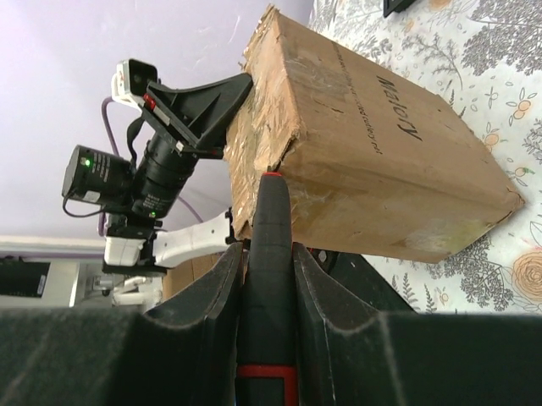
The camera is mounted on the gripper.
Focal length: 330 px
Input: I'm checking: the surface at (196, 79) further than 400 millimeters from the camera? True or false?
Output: true
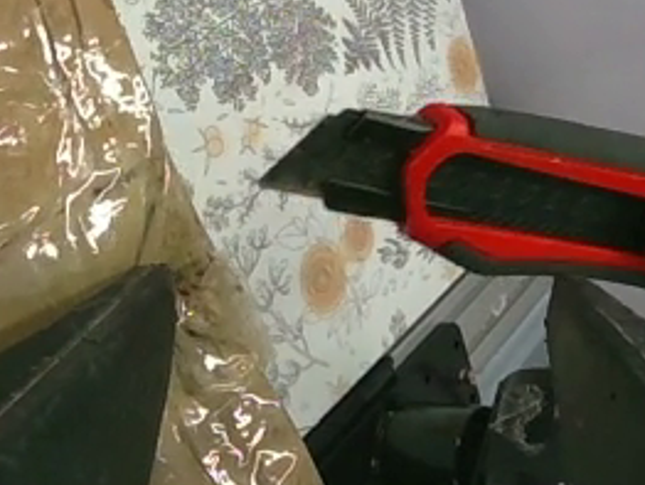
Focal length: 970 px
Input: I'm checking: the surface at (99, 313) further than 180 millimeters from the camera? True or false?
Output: false
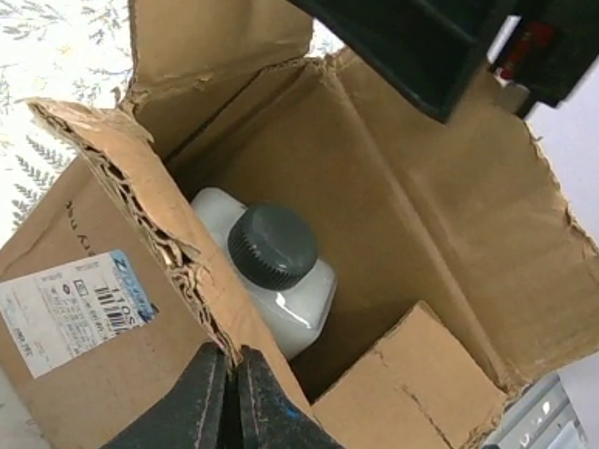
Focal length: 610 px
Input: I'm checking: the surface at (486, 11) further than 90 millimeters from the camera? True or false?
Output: true
